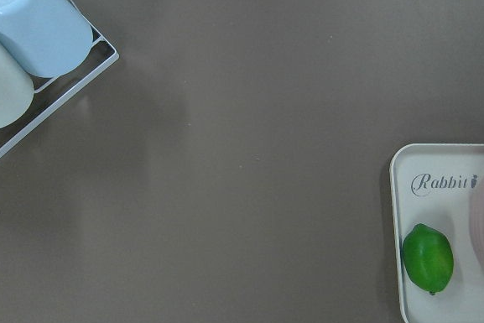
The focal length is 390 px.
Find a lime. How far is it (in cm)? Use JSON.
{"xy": [427, 252], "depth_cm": 41.4}
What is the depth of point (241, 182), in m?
0.453
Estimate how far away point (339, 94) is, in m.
0.486
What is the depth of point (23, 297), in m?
0.406
